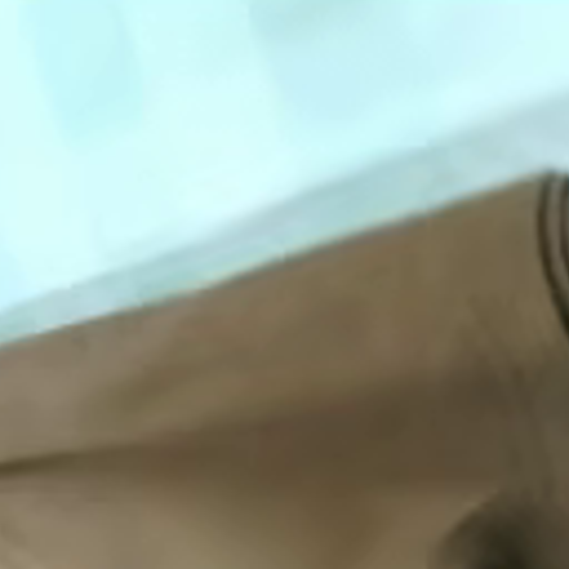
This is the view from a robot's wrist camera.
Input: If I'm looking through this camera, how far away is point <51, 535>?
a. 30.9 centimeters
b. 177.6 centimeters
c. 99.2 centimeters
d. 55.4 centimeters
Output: a.
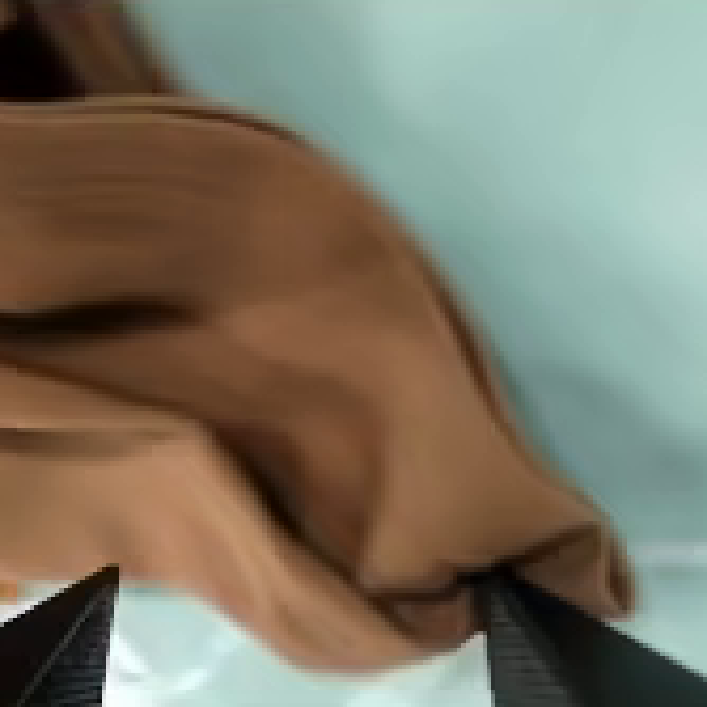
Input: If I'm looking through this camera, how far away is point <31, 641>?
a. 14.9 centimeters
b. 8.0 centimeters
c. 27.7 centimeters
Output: a.
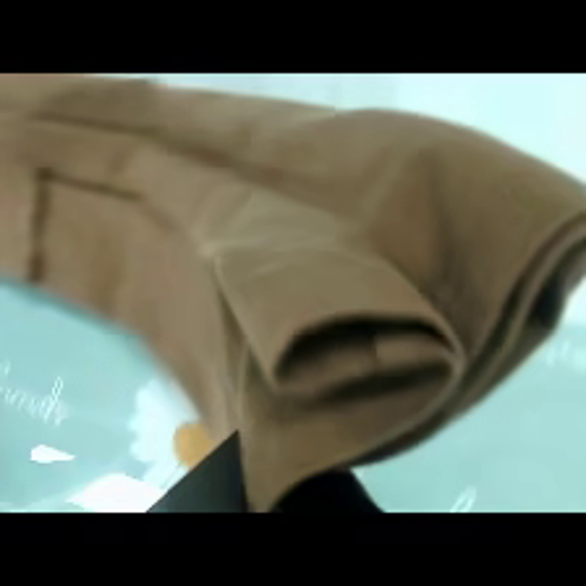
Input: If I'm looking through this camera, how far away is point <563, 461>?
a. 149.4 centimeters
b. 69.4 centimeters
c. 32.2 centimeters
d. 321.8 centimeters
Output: c.
